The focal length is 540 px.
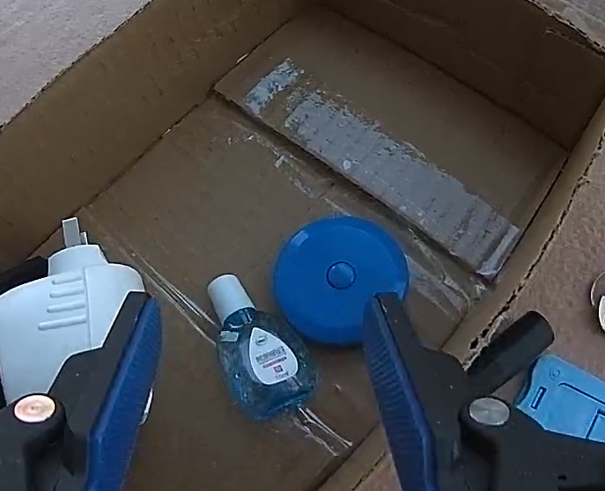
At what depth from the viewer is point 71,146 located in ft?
0.683

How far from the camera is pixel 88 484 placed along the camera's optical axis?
0.068m

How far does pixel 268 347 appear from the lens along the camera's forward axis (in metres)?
0.186

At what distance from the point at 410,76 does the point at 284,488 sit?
0.188 m

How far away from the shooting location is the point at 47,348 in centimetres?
14.7

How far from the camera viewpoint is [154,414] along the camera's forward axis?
0.196 meters

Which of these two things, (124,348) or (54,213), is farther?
(54,213)

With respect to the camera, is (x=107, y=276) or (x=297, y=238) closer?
(x=107, y=276)

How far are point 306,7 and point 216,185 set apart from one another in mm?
111

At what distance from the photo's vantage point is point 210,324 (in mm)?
209

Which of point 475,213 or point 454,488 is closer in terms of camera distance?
point 454,488

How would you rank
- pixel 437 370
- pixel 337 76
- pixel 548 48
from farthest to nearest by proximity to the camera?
pixel 337 76, pixel 548 48, pixel 437 370

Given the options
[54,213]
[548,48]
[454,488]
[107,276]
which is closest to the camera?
[454,488]

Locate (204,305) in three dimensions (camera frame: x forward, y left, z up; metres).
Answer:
(0.212, 0.038, -0.024)

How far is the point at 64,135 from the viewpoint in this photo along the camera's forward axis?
0.203 meters

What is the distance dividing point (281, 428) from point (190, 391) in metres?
0.037

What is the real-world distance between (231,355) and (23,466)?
122mm

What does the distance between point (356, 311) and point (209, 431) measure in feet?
0.230

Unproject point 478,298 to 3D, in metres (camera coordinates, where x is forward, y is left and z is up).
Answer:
(0.205, -0.069, -0.022)

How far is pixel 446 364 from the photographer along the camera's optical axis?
0.095m

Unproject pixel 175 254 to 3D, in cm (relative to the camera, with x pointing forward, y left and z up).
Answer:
(22.1, 5.2, -0.4)

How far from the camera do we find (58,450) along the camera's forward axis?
0.073 meters

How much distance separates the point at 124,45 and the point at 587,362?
0.228 metres
